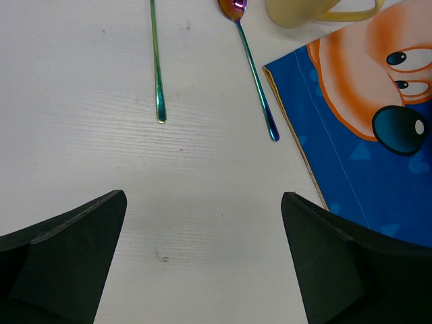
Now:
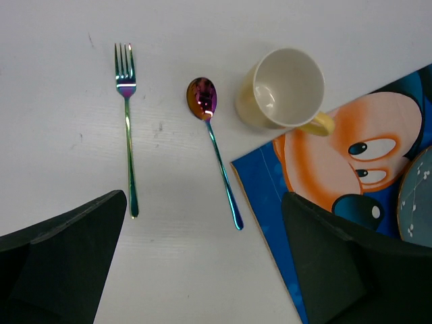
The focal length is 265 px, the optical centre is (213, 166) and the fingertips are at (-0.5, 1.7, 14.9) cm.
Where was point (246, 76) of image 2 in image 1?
out of view
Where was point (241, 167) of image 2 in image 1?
[275, 71]
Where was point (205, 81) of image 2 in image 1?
out of view
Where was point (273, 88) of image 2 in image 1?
out of view
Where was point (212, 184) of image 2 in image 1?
[244, 90]
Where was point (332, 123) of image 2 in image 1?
out of view
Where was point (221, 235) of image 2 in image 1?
[255, 147]
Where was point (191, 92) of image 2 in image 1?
out of view
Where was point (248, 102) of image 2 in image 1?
out of view
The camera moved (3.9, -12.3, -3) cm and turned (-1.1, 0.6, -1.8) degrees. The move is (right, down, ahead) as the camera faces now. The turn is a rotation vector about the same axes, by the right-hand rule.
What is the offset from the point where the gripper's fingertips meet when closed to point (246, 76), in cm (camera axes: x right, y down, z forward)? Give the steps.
Same point in image 1: out of view, so can't triangulate
Depth by eye ≈ 30.0 cm
Right of the camera = (x − centre x) × depth / focal length = (246 − 213) × 30.0 / 265 = 3.7 cm
Down from the camera = (y − centre y) × depth / focal length = (76 − 166) × 30.0 / 265 = -10.2 cm
Offset = (right, down, depth) − fingertips = (3.7, -10.2, 30.0) − (-0.5, 1.7, 14.9) = (4.2, -11.9, 15.1) cm
Between the fingers? no
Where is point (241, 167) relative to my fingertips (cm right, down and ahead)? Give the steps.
Same point in image 1: (275, 71)
Lens distortion: small
Without the rotation = (275, 71) rotated by (1.1, -0.6, 1.8) degrees = (276, 67)
Parallax in y = 67 − 167 = -100 px
Pixels from centre = 67 − 166 = -99 px
Depth = (focal length × move down − pixels from centre × move ahead) / parallax = (265 × (-12.3) − (-99) × (-3)) / (-100) = (-3259.5 − 297) / (-100) = -3556.5 / (-100) = 35.6 cm
Right of the camera = (x − centre x) × depth / focal length = (241 − 213) × 35.6 / 265 = 3.8 cm
Down from the camera = (y − centre y) × depth / focal length = (167 − 166) × 35.6 / 265 = 0.1 cm
Offset = (right, down, depth) − fingertips = (3.8, 0.1, 35.6) − (-0.5, 1.7, 14.9) = (4.3, -1.6, 20.7) cm
Between the fingers? no
